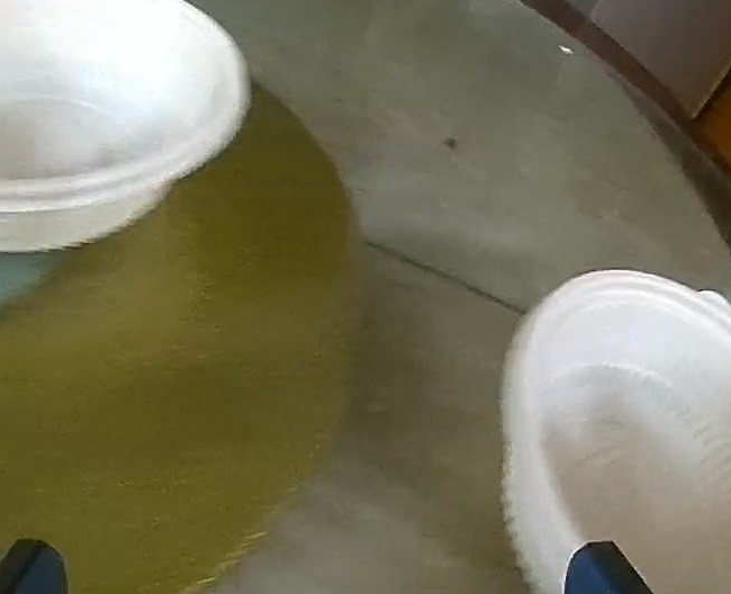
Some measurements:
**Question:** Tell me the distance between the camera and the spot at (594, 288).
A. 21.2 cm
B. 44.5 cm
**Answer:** A

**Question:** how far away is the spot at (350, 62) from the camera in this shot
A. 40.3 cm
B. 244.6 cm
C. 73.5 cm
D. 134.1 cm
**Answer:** A

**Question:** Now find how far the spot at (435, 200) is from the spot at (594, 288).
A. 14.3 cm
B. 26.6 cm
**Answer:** A

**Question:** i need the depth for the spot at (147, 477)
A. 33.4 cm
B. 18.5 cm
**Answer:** B

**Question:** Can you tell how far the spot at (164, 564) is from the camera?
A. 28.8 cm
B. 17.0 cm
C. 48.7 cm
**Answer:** B

